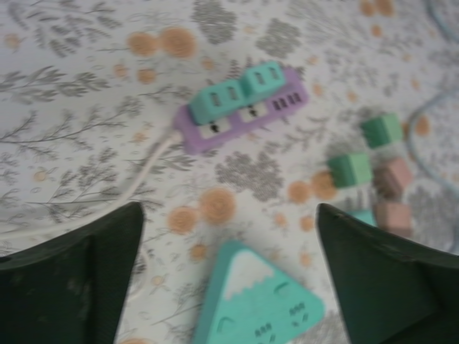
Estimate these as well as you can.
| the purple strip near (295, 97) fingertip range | 0.233 metres |
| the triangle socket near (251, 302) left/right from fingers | 0.022 metres right |
